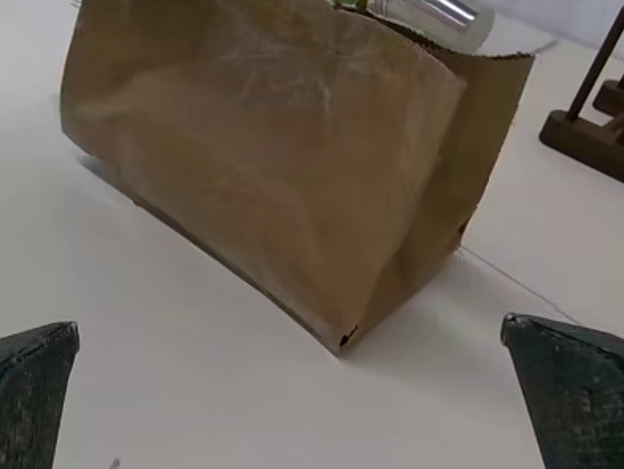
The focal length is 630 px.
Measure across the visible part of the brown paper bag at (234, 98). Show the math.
Physical size ≈ 19.9 cm
Edge pixels: (79, 15), (466, 223)
Size in the image = √((466 - 79)² + (223 - 15)²) = 439 px
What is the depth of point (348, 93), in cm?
22.7
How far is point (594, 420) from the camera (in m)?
0.078
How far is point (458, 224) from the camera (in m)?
0.280
